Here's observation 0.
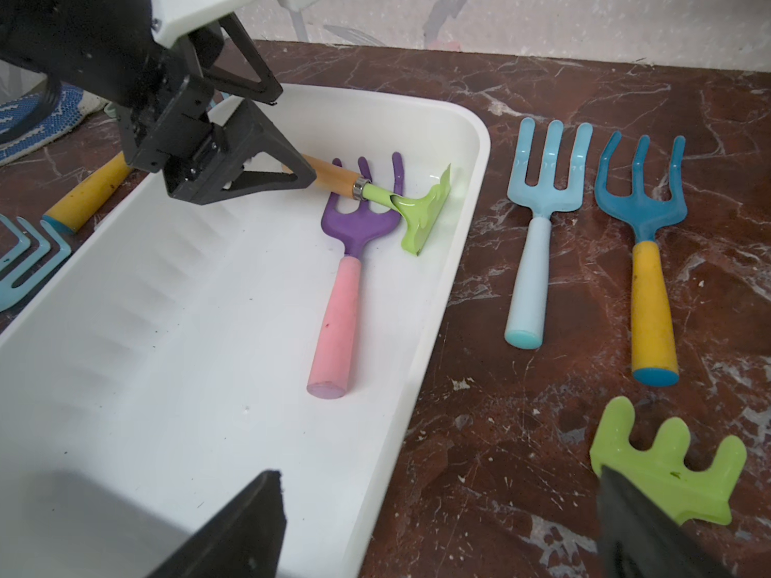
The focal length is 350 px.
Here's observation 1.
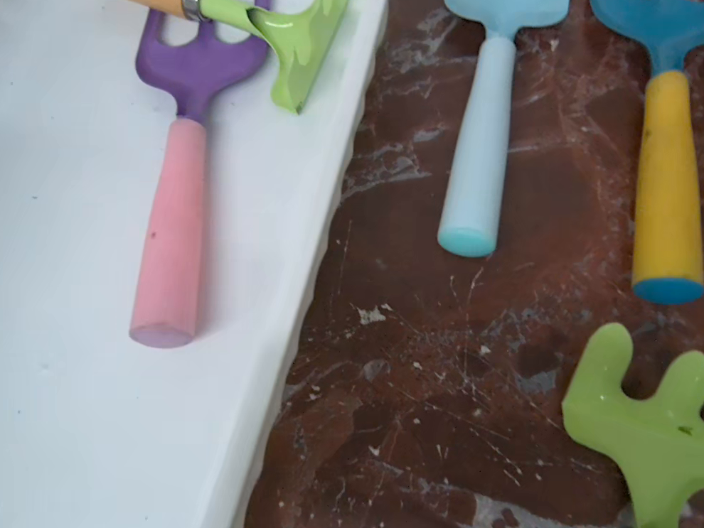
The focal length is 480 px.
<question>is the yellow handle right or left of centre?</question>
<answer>right</answer>
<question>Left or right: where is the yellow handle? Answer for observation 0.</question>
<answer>right</answer>
